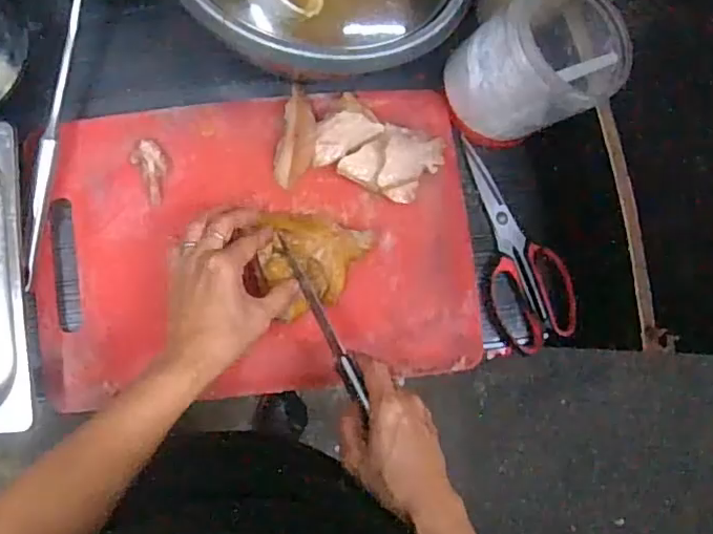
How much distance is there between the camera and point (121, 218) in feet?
1.762

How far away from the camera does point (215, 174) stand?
558 millimetres

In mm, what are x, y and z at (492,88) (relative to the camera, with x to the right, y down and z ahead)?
(119, -148, 518)

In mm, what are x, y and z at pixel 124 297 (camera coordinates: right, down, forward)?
(-198, 25, 529)

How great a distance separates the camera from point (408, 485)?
1.405 feet

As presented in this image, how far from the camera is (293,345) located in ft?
1.798

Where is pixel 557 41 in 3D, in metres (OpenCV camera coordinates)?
(0.200, -0.212, 0.566)

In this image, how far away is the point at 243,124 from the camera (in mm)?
564

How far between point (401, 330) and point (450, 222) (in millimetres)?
110

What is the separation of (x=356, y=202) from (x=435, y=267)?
9.2 cm

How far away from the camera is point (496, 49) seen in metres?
0.485

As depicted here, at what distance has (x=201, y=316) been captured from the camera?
446 mm

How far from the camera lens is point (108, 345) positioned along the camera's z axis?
51.9 cm

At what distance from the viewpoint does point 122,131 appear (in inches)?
21.38
